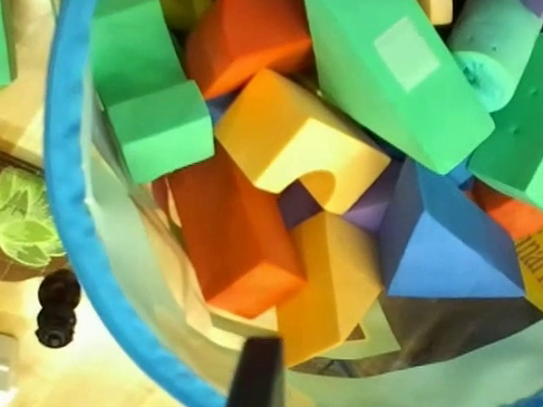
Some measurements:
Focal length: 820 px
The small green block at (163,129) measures 38 millimetres across.
